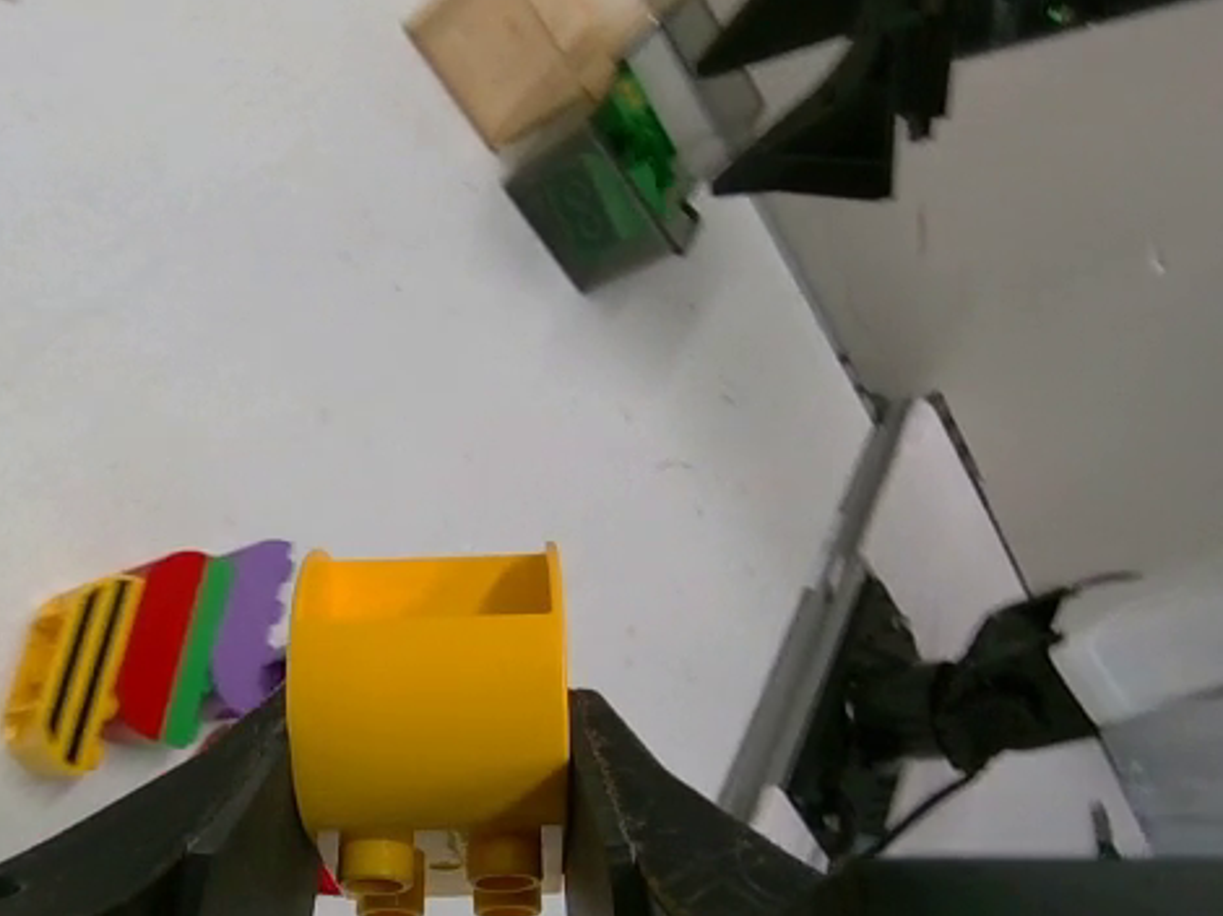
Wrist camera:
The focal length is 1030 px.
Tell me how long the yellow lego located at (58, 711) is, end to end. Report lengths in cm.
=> 6
